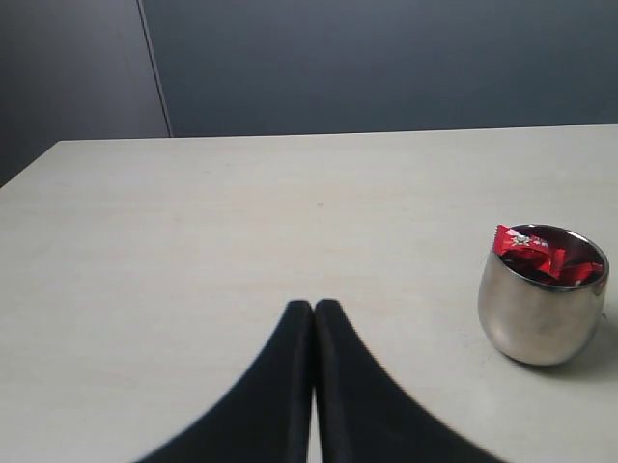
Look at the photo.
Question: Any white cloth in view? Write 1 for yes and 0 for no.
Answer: 0

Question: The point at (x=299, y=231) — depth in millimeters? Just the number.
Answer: 490

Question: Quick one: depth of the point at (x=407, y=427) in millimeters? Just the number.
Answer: 66

